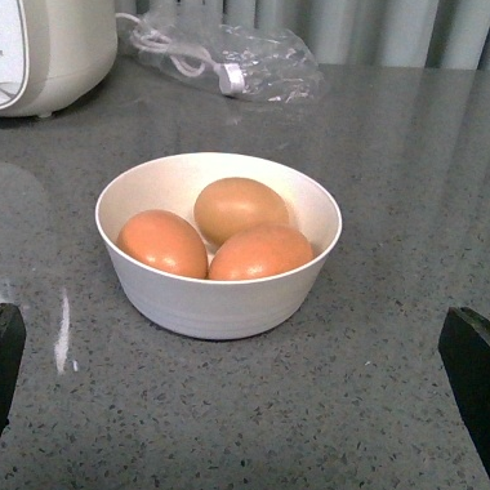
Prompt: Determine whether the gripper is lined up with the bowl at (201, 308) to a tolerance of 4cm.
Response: No

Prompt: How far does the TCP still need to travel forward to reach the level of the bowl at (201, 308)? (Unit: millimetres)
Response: 89mm more.

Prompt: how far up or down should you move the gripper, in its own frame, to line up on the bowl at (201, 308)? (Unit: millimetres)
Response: The gripper should go 76mm down.

